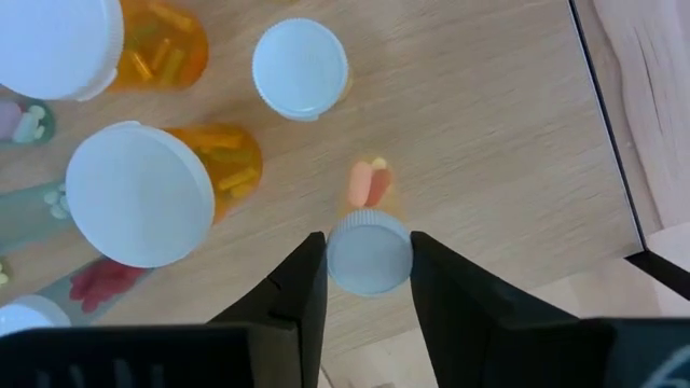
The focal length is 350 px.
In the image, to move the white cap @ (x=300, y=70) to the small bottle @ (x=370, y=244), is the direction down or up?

down

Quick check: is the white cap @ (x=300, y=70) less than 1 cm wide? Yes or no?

no

